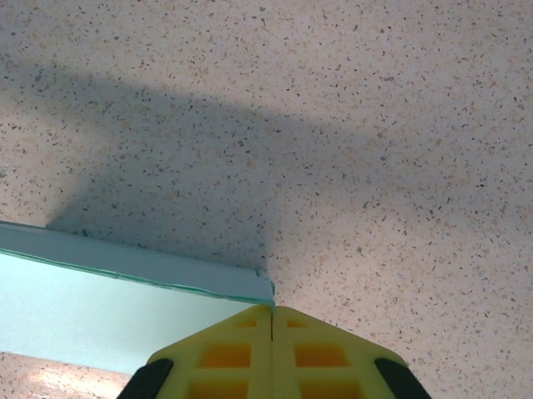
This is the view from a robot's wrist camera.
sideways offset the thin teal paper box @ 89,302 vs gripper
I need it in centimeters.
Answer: left 6.2 centimeters
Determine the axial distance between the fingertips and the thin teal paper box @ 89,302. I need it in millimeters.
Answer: around 14 millimeters
